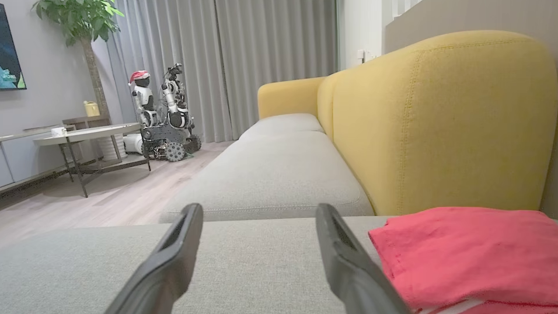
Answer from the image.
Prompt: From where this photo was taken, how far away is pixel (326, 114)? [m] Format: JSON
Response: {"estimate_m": 1.92}

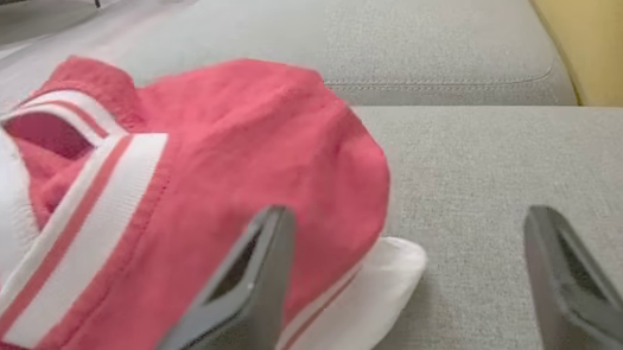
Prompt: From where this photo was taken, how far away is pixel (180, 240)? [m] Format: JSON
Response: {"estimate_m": 0.17}

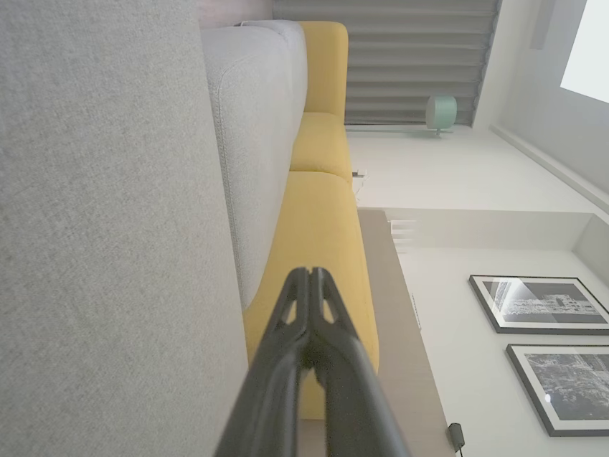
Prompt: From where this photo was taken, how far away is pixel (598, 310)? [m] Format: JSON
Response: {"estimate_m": 1.73}

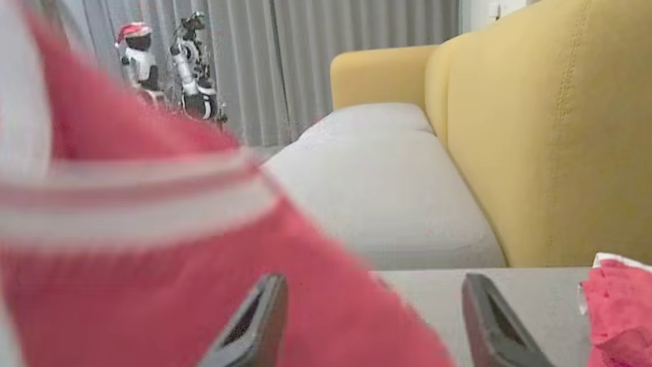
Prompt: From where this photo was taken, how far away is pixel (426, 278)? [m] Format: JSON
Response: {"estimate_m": 0.44}

